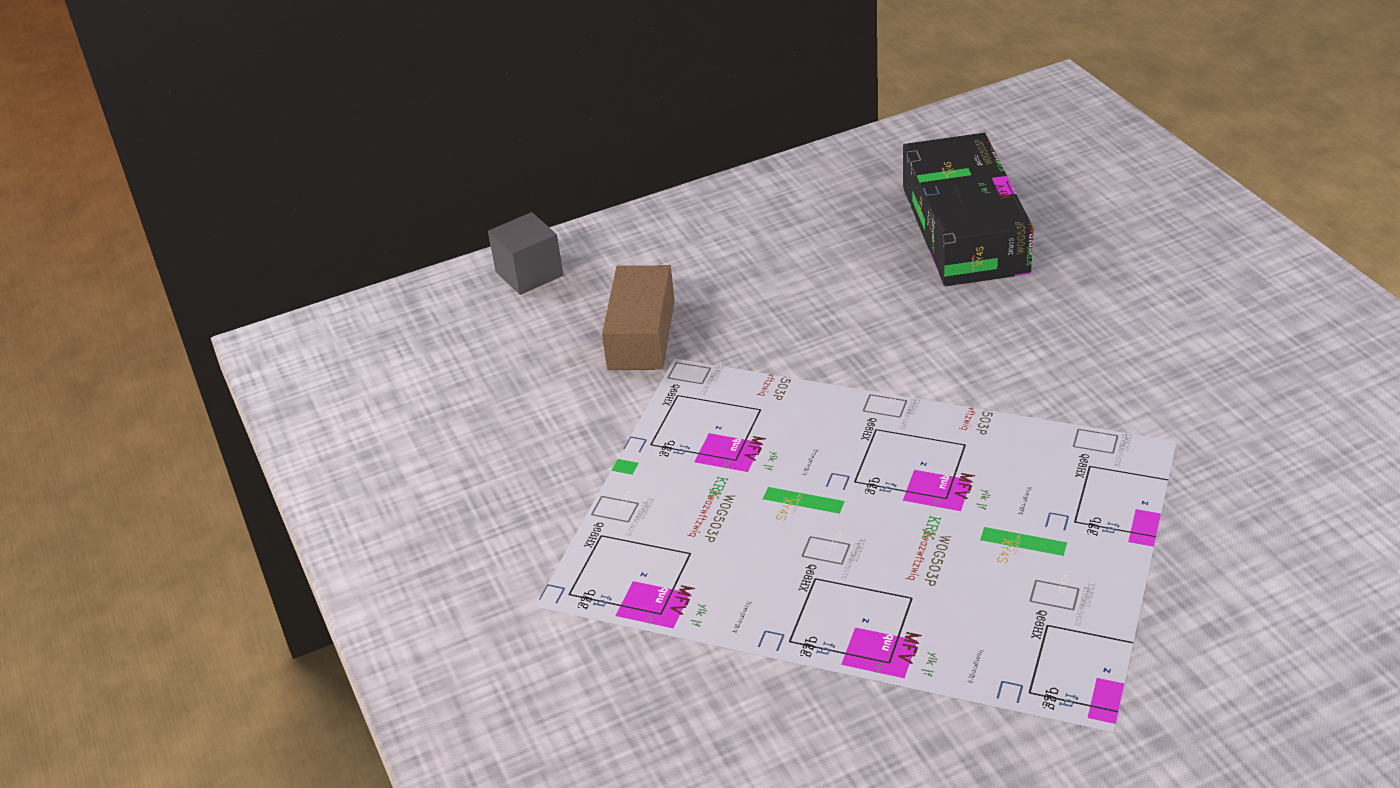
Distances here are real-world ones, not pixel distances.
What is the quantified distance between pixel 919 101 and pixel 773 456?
1.544m

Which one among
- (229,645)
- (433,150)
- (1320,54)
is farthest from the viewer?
(1320,54)

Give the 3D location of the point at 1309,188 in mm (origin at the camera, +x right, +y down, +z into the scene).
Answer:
(774, -261, 2190)

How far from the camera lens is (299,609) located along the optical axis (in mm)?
1677

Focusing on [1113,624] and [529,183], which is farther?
[529,183]

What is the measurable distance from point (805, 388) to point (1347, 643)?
33.2cm

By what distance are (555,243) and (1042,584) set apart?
0.396 meters

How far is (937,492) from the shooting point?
3.074 ft

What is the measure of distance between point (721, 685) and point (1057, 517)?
20.7 cm

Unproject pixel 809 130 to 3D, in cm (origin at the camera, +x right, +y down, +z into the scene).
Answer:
(10.2, -24.6, 161.2)

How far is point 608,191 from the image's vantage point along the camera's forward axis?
5.093ft

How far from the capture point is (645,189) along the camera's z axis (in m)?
1.569

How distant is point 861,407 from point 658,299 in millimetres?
143

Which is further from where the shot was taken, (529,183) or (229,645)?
(229,645)

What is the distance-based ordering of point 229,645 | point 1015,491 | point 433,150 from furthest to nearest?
1. point 229,645
2. point 433,150
3. point 1015,491

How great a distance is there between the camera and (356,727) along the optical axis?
5.375 feet

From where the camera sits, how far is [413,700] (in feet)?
2.801

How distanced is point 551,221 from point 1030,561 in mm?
758

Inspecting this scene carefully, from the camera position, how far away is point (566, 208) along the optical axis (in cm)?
154.3

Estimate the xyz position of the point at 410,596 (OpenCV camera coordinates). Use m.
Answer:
(-0.152, 0.107, 0.908)

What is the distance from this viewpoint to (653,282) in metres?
1.055

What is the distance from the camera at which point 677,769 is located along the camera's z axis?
0.809 meters
